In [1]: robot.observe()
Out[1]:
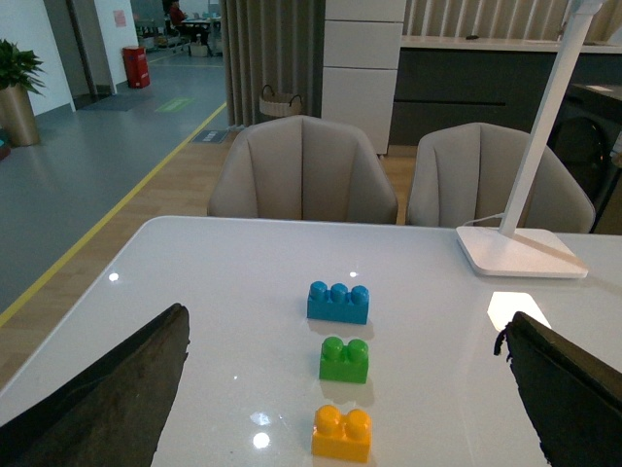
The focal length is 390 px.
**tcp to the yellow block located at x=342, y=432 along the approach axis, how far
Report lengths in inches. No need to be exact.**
7

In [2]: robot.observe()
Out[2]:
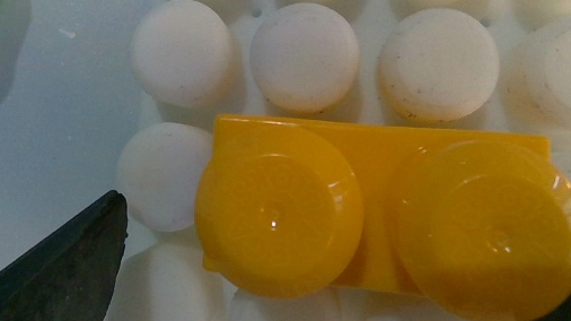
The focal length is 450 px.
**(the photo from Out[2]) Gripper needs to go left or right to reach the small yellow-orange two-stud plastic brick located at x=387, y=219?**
right

